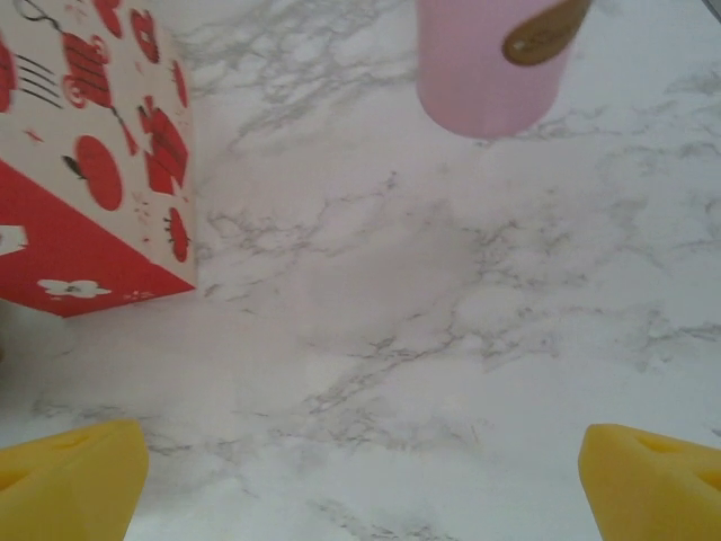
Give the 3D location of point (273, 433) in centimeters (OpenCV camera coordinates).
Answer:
(-5.5, 10.0, 27.8)

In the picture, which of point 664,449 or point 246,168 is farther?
point 246,168

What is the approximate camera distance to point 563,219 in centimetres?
29.7

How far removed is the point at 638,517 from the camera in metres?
0.076

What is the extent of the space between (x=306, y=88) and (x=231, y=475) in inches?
11.75

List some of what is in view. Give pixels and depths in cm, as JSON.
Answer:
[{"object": "pink holder", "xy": [486, 62], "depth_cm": 26.3}]

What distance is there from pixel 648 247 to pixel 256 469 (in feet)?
0.934

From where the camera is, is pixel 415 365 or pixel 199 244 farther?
pixel 199 244

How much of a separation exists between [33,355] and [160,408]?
115 mm

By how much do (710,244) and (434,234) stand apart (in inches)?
6.79

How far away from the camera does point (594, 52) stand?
0.339 m

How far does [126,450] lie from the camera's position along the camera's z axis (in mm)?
88

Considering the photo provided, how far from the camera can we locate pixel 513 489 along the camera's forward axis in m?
0.247

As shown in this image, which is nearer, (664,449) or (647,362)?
(664,449)

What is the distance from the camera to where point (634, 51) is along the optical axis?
0.334 meters

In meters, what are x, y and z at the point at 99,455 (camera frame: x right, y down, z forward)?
(-0.047, 0.033, 0.079)

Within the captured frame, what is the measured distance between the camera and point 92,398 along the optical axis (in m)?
0.305

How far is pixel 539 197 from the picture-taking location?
0.305m
